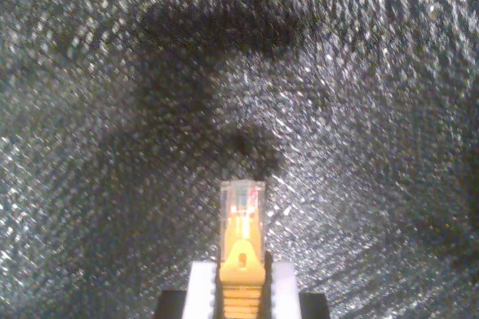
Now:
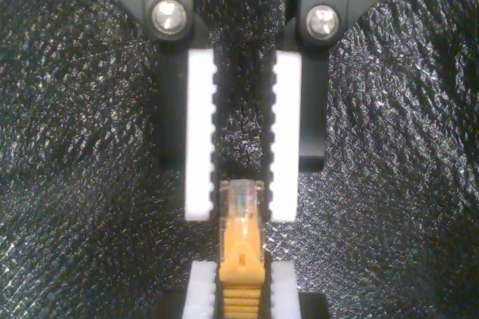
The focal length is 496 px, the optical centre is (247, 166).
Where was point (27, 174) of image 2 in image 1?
[27, 71]
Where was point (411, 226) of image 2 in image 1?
[448, 137]
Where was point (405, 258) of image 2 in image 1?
[440, 172]
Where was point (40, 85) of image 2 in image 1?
out of view
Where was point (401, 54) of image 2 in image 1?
out of view
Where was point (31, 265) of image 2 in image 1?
[35, 172]
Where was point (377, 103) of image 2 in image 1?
out of view
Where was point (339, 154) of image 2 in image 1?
[373, 56]
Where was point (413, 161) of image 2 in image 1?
[455, 65]
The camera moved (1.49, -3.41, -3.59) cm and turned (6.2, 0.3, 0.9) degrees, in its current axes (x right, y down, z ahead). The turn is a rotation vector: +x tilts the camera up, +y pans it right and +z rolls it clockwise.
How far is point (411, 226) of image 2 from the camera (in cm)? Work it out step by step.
Same point in image 1: (448, 137)
Lens distortion: small
Corrected for the turn = (448, 137) rotated by (-6.2, -0.3, -0.9) degrees = (445, 188)
Shift in y = 188 - 226 = -38 px
Pixels from centre = 188 - 166 = 22 px
Depth = (focal length × move down - pixels from centre × move ahead) / shift = (496 × (-3.41) - 22 × (-3.59)) / (-38) = (-1691.36 - (-78.98)) / (-38) = -1612.38 / (-38) = 42.4 cm
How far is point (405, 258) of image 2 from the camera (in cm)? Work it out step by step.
Same point in image 1: (440, 172)
Lens distortion: small
Corrected for the turn = (440, 172) rotated by (-6.2, -0.3, -0.9) degrees = (439, 223)
Shift in y = 223 - 258 = -35 px
Pixels from centre = 223 - 166 = 57 px
Depth = (focal length × move down - pixels from centre × move ahead) / shift = (496 × (-3.41) - 57 × (-3.59)) / (-35) = (-1691.36 - (-204.63)) / (-35) = -1486.73 / (-35) = 42.5 cm
